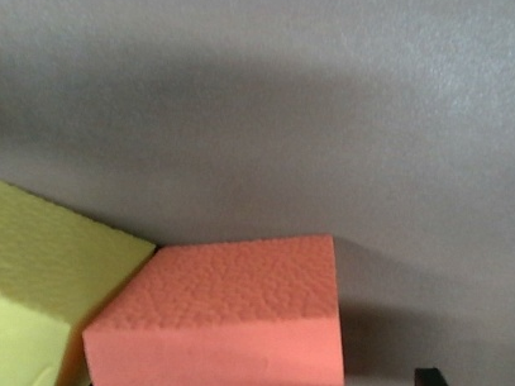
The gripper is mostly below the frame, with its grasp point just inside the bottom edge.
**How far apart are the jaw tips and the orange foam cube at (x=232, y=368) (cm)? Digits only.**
5.8

